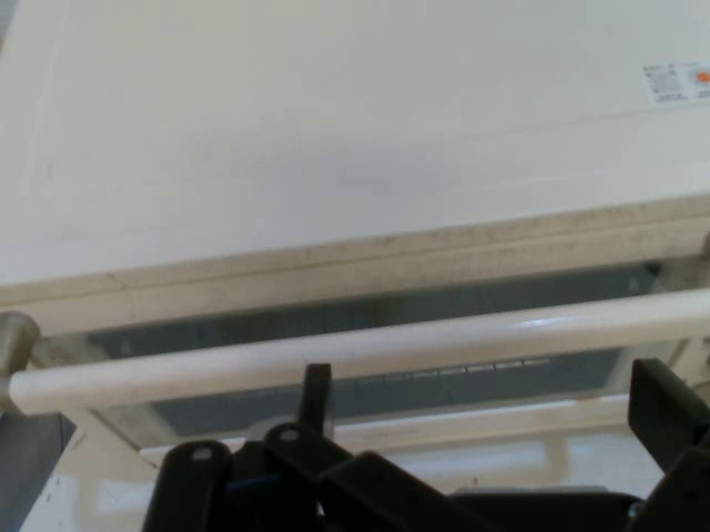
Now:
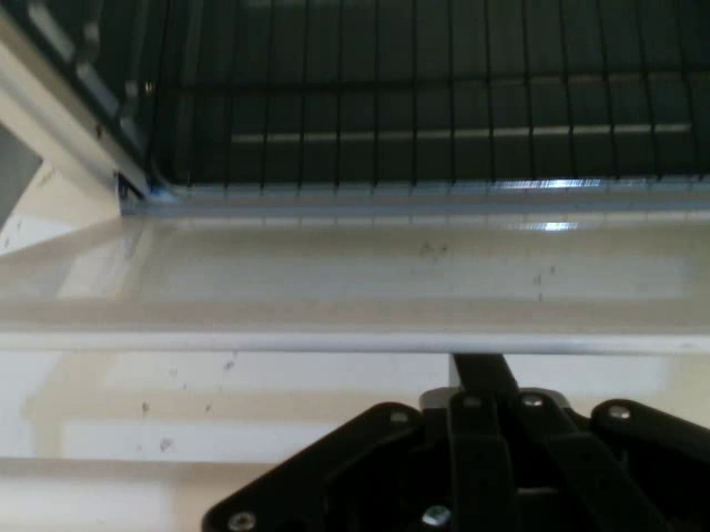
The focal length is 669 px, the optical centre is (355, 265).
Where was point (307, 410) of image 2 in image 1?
out of view
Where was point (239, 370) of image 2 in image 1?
out of view
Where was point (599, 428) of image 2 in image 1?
on the gripper
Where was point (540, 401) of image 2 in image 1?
on the gripper
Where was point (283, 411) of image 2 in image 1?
out of view
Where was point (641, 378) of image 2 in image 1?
out of view
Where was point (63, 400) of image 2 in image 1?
out of view
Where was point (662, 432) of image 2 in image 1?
on the gripper
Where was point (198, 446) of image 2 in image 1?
out of view
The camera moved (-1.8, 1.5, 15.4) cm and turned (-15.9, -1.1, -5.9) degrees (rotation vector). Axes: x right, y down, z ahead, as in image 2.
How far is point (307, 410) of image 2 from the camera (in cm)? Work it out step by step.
In image 1: out of view, so can't triangulate
Depth by eye ≈ 36.4 cm
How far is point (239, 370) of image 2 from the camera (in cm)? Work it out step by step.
In image 1: out of view, so can't triangulate
Depth by eye ≈ 37.4 cm
